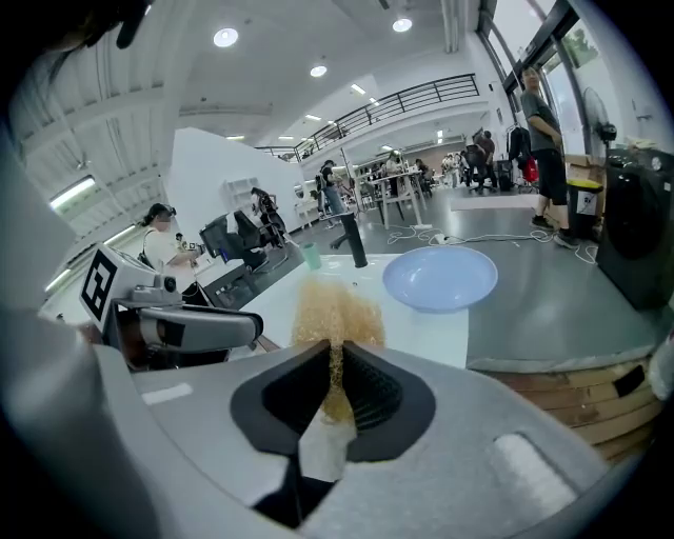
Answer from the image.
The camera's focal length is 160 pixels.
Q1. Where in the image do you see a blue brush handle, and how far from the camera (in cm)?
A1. This photo doesn't show any blue brush handle.

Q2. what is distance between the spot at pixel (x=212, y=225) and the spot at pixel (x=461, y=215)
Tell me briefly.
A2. They're about 374.8 cm apart.

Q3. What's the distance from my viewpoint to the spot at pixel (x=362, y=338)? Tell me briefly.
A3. The depth is 11.0 cm.

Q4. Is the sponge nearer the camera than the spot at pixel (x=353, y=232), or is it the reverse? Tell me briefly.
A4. The sponge is in front.

